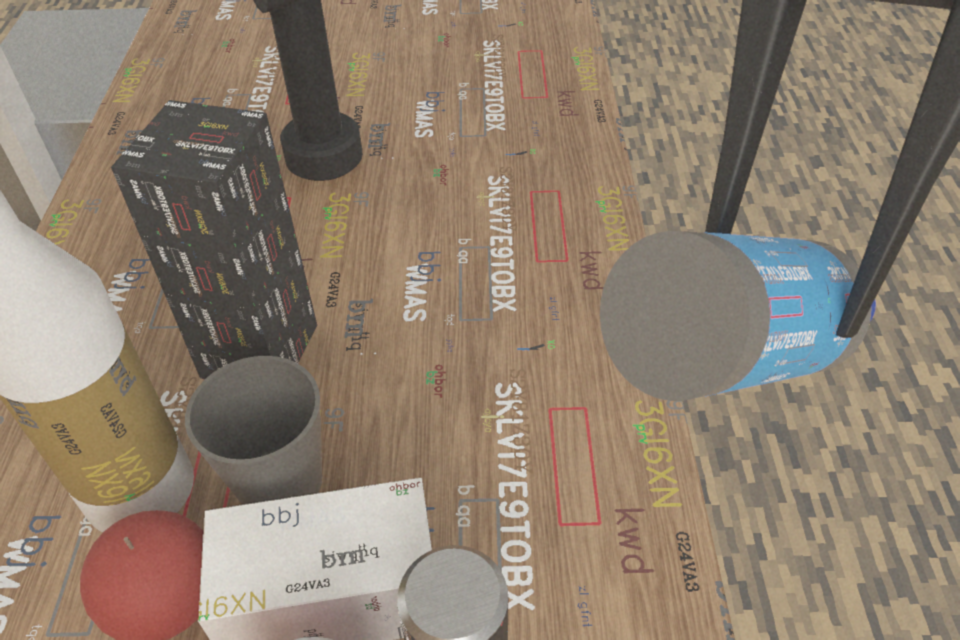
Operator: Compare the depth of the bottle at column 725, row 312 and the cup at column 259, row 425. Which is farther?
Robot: The cup.
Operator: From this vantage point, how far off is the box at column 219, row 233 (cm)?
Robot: 53.1 centimeters.
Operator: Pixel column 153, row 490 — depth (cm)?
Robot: 55.3 centimeters.
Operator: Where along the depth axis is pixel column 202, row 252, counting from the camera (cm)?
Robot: 54.9 centimeters.
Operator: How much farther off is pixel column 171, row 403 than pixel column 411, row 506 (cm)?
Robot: 14.3 centimeters.
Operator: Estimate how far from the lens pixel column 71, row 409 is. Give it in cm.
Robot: 47.2 centimeters.
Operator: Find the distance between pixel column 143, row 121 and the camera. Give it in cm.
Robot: 90.3 centimeters.
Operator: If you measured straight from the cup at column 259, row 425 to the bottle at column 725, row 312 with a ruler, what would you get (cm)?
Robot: 40.0 centimeters.
